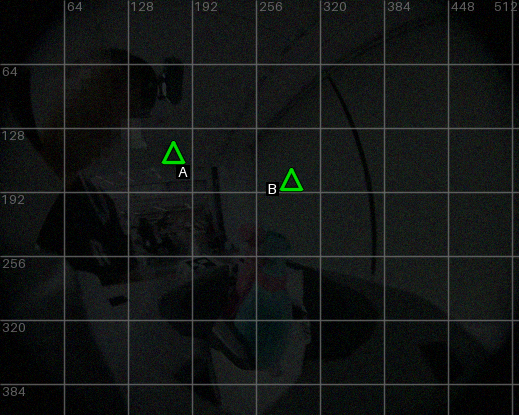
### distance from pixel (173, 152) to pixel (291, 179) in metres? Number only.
2.80

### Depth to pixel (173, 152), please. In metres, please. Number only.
2.36

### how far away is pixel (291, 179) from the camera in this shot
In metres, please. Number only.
1.47

